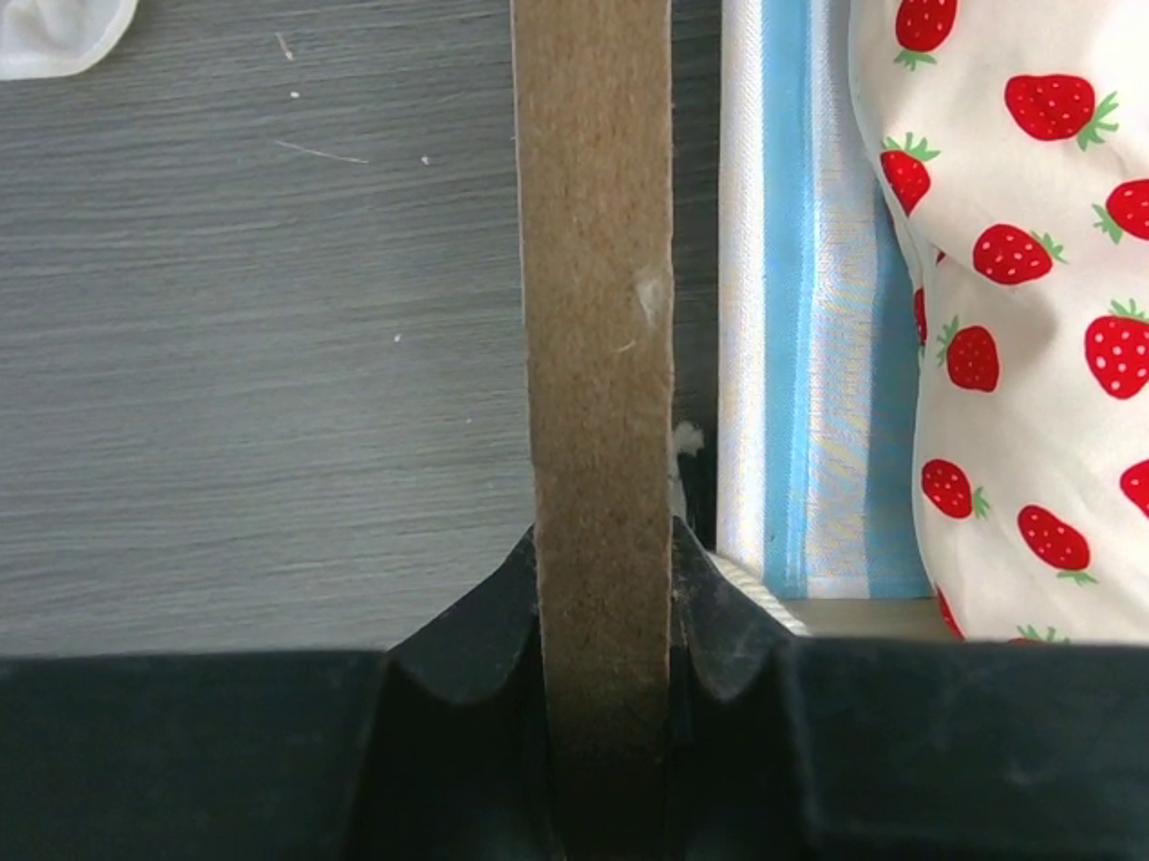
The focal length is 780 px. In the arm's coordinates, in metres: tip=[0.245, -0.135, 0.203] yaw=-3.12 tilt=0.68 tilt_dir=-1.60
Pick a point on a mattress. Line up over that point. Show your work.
Mattress: pixel (818, 331)
Spot straight below the gripper: (610, 525)
Offset right in the picture ≈ 0.063 m
Offset up in the picture ≈ 0.030 m
Picture right, in the arm's axes = (cos(yaw), sin(yaw)) = (cos(-3.12), sin(-3.12)) = (-1.000, -0.022)
Picture up, in the arm's axes = (-sin(yaw), cos(yaw)) = (0.022, -1.000)
Move = offset right × picture right + offset up × picture up = 0.063 × (-1.000, -0.022) + 0.030 × (0.022, -1.000) = (-0.062, -0.031) m
Goal = tip + move = (0.245, -0.135) + (-0.062, -0.031) = (0.183, -0.166) m
Length of the move = √((-0.062)² + (-0.031)²) = 0.069 m
Lined up already (within 0.02 m)? 0.069 ≥ 0.02, so no
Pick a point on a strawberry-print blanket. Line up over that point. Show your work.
Strawberry-print blanket: pixel (1128, 141)
Spot straight below the gripper: (610, 525)
Offset right in the picture ≈ 0.107 m
Offset up in the picture ≈ 0.074 m
Picture right, in the arm's axes = (cos(yaw), sin(yaw)) = (cos(-3.12), sin(-3.12)) = (-1.000, -0.022)
Picture up, in the arm's axes = (-sin(yaw), cos(yaw)) = (0.022, -1.000)
Move = offset right × picture right + offset up × picture up = 0.107 × (-1.000, -0.022) + 0.074 × (0.022, -1.000) = (-0.105, -0.076) m
Goal = tip + move = (0.245, -0.135) + (-0.105, -0.076) = (0.140, -0.211) m
Length of the move = √((-0.105)² + (-0.076)²) = 0.130 m
Lined up already (within 0.02 m)? 0.130 ≥ 0.02, so no
